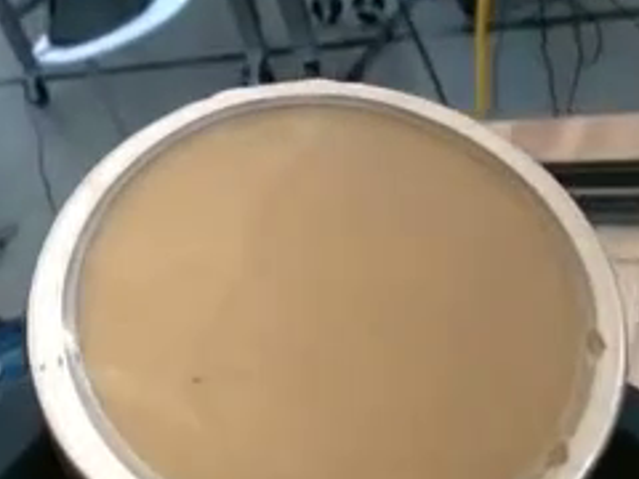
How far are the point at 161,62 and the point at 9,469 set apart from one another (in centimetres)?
364.0

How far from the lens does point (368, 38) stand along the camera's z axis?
3.138 m

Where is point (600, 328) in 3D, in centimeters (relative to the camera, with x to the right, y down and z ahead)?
(2.8, 0.9, 8.8)

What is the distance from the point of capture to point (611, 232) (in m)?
0.786

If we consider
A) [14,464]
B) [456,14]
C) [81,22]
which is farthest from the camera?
[456,14]

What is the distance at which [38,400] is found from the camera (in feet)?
0.285

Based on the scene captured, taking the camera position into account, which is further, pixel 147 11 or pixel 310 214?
pixel 147 11

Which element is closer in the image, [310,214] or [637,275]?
[310,214]

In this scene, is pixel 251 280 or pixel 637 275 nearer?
pixel 251 280

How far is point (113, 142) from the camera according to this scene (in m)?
3.134

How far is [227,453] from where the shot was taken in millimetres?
81

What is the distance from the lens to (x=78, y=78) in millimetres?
3826

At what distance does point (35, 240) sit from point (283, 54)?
1.111 meters

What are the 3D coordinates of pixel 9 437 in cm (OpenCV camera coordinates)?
(-3.0, 1.9, 7.9)

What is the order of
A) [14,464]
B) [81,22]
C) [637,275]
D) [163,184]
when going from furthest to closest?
[81,22] > [637,275] > [163,184] > [14,464]

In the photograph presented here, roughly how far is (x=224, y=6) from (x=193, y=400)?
391.0 centimetres

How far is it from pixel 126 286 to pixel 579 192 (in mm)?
778

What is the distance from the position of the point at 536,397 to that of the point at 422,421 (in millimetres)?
11

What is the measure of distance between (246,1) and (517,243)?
2.949m

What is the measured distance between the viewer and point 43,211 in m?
2.837

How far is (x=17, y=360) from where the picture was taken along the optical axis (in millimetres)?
2112

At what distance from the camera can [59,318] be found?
8.5 cm

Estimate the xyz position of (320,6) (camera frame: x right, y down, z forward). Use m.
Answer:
(-0.004, -0.867, 3.250)
